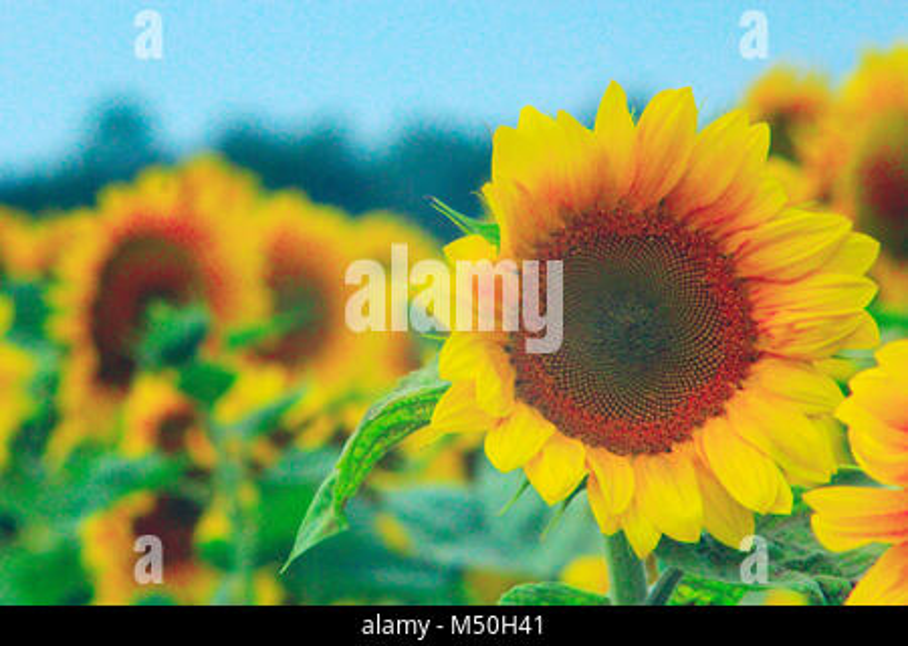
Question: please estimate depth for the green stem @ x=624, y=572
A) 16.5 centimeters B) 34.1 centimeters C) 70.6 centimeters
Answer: C)

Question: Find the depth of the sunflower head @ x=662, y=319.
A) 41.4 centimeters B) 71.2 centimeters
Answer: B)

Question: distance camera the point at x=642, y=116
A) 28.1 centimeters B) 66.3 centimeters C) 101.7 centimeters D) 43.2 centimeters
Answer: B)

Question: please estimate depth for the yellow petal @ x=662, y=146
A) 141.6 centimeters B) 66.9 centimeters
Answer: B)

